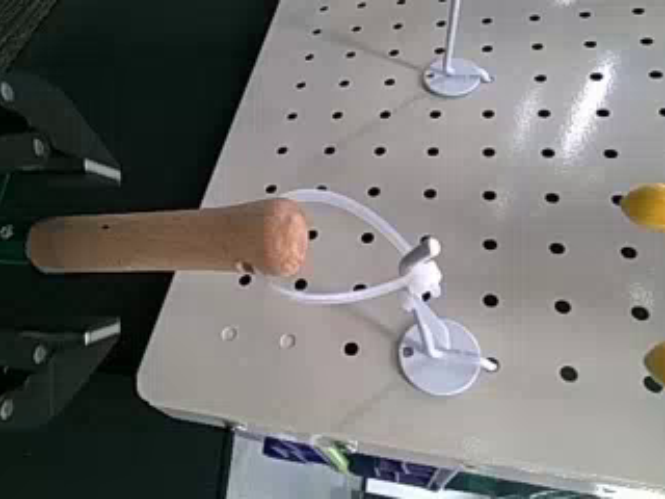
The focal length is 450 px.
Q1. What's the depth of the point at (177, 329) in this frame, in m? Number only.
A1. 0.214

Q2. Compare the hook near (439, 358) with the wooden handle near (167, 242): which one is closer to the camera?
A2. wooden handle

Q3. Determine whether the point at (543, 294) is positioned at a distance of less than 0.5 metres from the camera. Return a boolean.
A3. true

